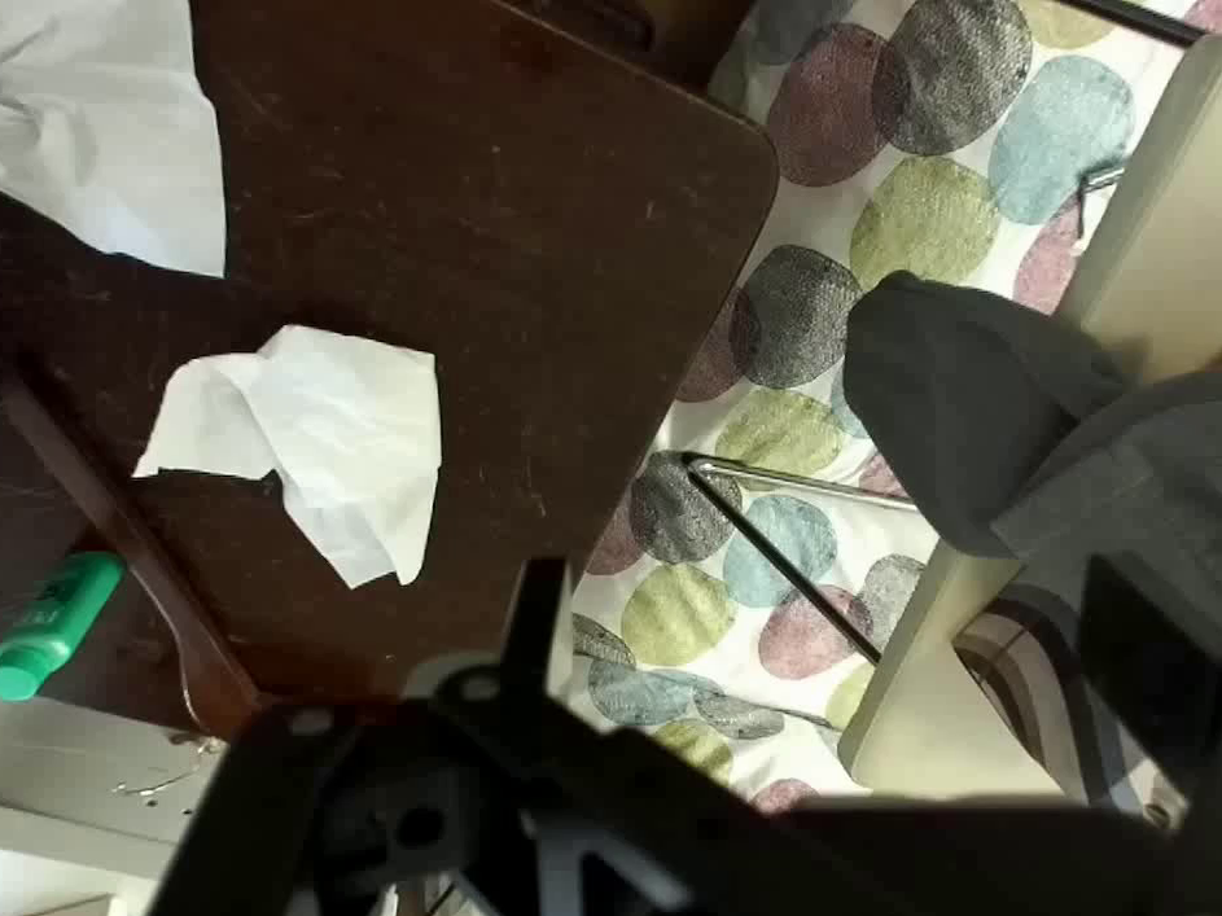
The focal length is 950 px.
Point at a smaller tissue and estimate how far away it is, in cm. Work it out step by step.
Location: (362, 439)
Opposite edges: (157, 416), (437, 482)
Apparent size = √((437 - 157)² + (482 - 416)²) = 288 px
Physical size ≈ 14.1 cm
Distance from the camera = focal length × physical size / apparent size = 950 × 14.1 / 288 = 46.5 cm
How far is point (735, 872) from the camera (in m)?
0.08
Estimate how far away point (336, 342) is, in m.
0.47
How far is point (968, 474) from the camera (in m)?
0.50
